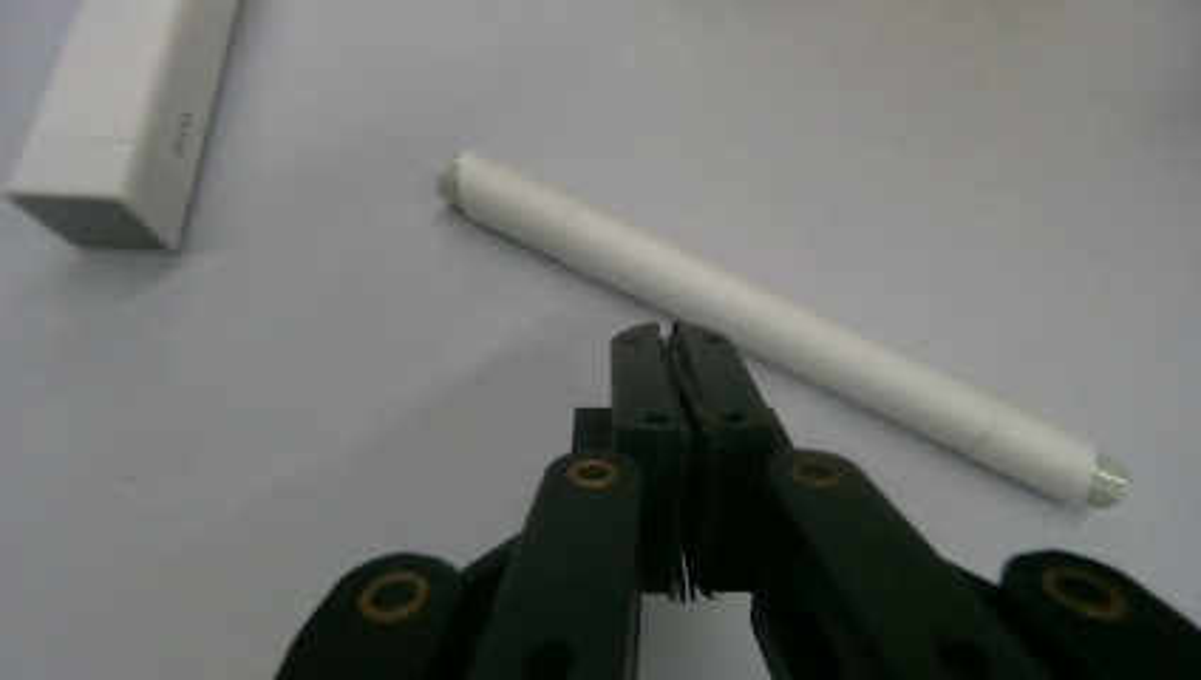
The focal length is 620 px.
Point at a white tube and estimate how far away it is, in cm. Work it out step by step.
Pixel: (964, 417)
Edge pixels: (443, 171), (1124, 494)
Span in pixels = sqrt((1124 - 443)^2 + (494 - 171)^2) = 754 px
Physical span ≈ 15.2 cm
Distance from the camera = focal length * physical span / span in pixels = 620 * 15.2 / 754 = 12.5 cm
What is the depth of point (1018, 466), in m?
0.122
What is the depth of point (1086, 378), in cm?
13.6
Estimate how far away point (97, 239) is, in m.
0.116
